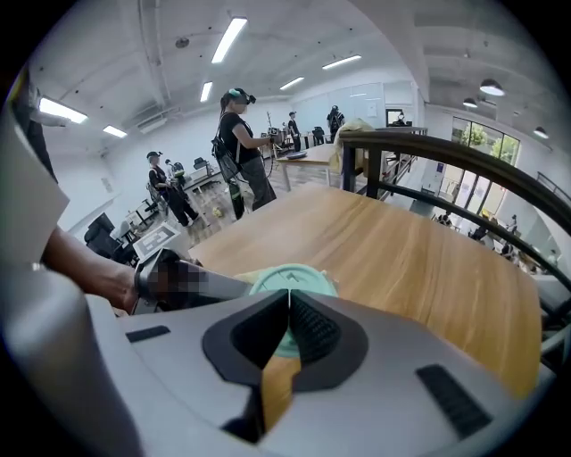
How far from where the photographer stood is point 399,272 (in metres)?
0.261

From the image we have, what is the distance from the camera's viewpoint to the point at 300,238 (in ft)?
1.404

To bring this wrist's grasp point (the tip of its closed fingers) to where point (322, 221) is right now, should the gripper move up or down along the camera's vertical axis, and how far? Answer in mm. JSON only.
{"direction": "up", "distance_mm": 64}

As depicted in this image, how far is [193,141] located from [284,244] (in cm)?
561.3

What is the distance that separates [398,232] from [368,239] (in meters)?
0.110

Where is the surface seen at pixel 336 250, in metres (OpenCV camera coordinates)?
(0.131, 0.071, 0.361)

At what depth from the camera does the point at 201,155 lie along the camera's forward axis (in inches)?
160.47

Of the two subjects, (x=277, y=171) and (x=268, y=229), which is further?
(x=277, y=171)

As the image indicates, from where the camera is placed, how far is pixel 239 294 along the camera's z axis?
13.4 cm

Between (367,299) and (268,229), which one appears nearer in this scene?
(367,299)

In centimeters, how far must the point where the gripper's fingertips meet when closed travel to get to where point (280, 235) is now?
35.6

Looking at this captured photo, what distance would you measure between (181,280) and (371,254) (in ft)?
1.288

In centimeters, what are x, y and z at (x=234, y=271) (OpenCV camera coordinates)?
(-16.6, 14.0, 37.3)

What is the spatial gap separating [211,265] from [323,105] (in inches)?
220.39

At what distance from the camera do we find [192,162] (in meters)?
3.967

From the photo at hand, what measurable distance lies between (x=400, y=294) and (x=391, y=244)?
5.95 inches

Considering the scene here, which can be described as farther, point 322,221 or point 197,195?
point 197,195

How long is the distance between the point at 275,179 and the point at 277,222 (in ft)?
10.275

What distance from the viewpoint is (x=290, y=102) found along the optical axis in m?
4.394

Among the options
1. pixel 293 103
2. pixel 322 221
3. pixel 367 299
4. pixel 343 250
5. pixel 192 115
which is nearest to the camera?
pixel 367 299

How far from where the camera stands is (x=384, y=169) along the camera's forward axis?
1.840 feet

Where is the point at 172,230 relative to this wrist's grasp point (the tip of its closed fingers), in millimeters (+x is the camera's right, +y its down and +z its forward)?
(-163, -44, 53)

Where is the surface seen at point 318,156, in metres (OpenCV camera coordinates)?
(0.282, -0.683, 1.252)

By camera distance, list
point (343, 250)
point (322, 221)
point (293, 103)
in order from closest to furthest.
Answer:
point (343, 250) < point (322, 221) < point (293, 103)

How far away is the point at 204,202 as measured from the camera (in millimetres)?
3362

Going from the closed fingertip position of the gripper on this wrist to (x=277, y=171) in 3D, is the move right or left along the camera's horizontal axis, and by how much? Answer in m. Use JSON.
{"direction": "left", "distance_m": 0.385}

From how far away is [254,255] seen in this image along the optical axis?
410 millimetres
